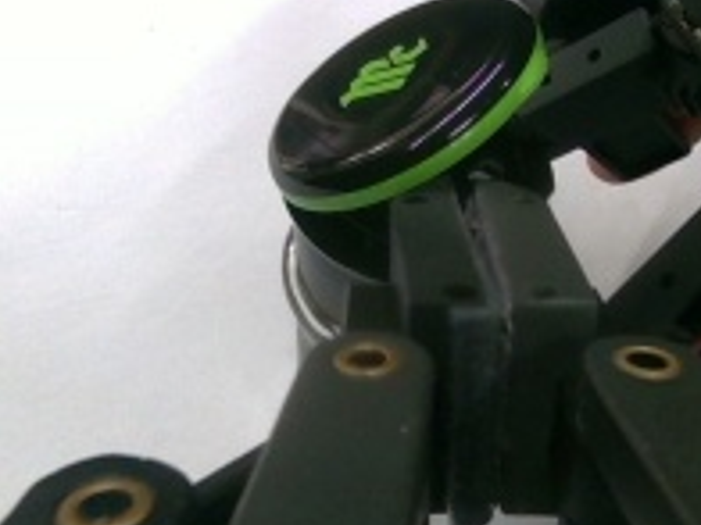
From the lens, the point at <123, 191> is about 24.1 centimeters away.
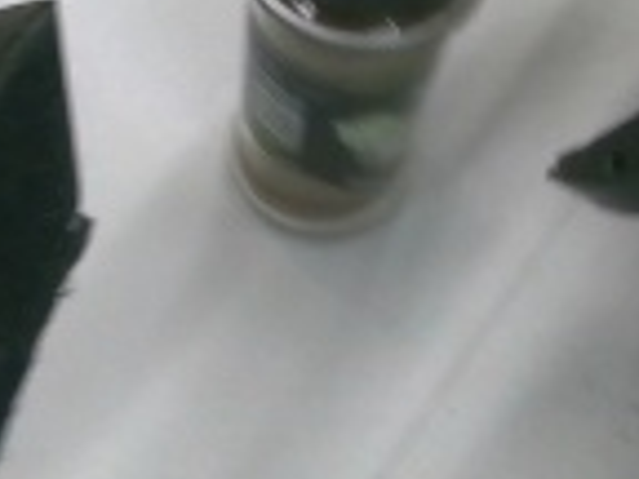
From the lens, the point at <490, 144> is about 23.4 centimeters away.
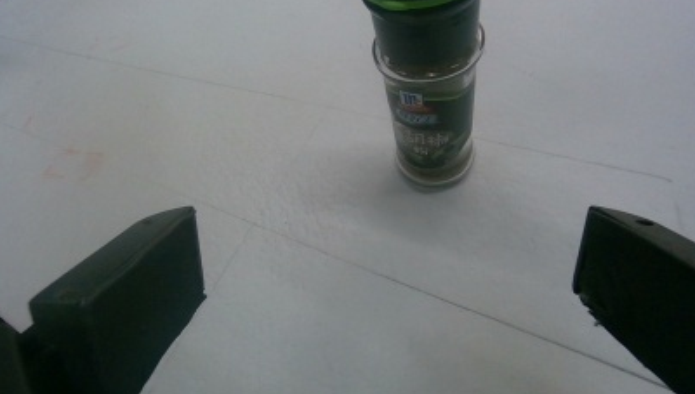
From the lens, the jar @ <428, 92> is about 14.2 centimeters away.
